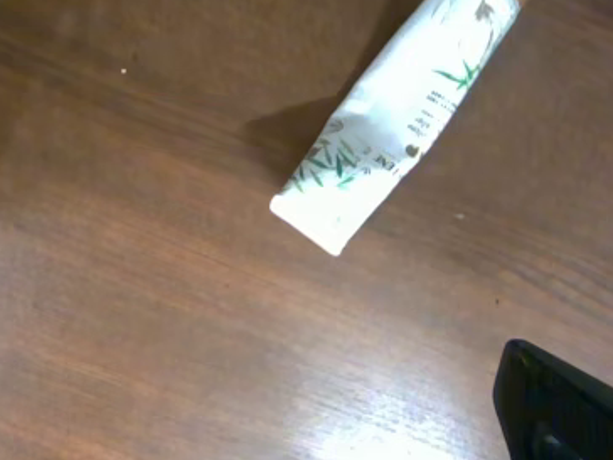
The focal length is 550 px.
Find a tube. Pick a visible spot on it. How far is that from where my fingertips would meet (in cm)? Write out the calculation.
Where the fingertips would meet: at (224, 375), depth: about 9.5 cm
Tube: at (388, 122), depth: about 33.5 cm
Ahead = object depth - fingertip depth = 33.5 - 9.5 = 24.0 cm
Right of the fingertips: about 9.8 cm
Down from the fingertips: about -7.0 cm
Total distance = sqrt(ahead^2 + right^2 + down^2) = sqrt(24.0^2 + 9.8^2 + (-7.0)^2) = 26.9 cm
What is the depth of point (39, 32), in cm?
34.7
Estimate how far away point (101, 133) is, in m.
0.358
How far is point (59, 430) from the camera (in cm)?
38.9
